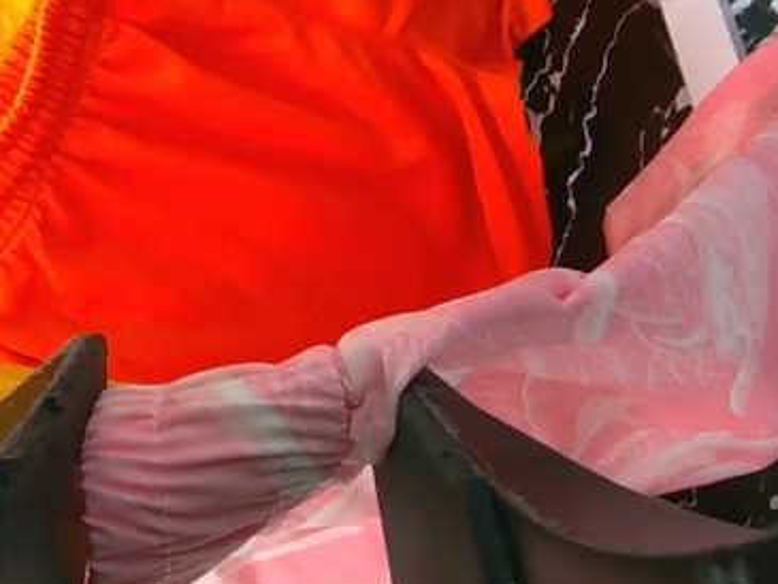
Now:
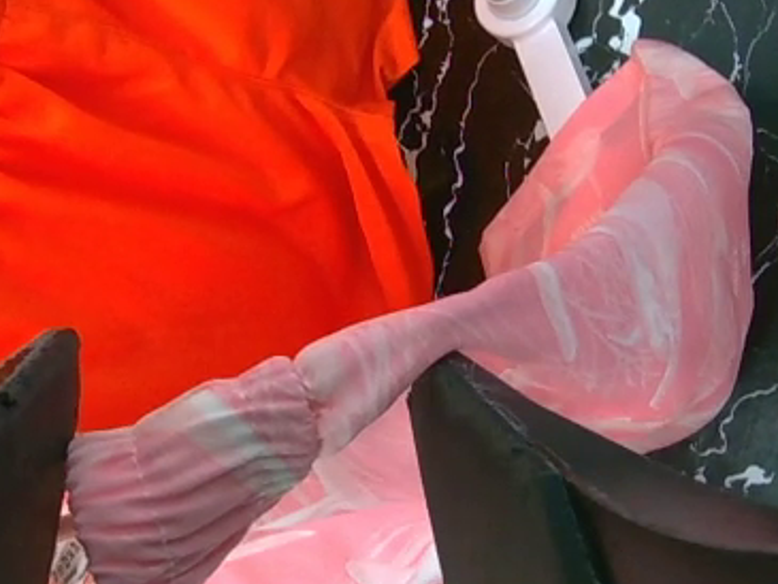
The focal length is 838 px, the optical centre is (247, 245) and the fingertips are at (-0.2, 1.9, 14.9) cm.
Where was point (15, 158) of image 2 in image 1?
[128, 114]
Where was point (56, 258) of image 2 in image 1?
[164, 216]
